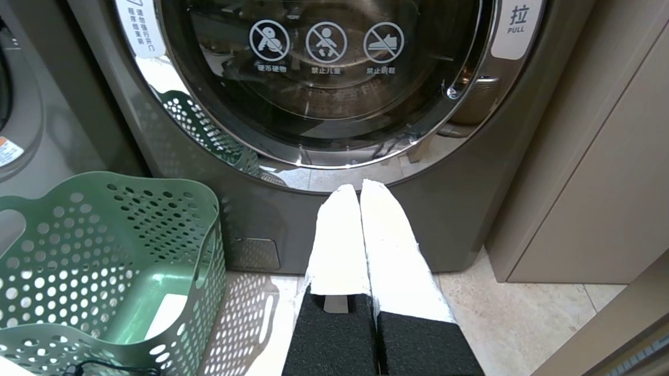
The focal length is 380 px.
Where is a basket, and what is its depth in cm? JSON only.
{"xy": [129, 232], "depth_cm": 79.3}
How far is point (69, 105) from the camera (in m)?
0.593
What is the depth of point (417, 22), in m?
0.471
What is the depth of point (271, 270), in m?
0.865
